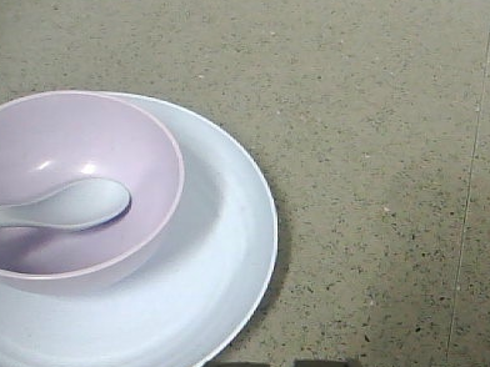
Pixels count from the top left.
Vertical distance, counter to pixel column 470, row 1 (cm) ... 0
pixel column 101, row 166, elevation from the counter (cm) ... 2
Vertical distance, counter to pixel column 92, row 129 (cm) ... 4
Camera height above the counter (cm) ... 33
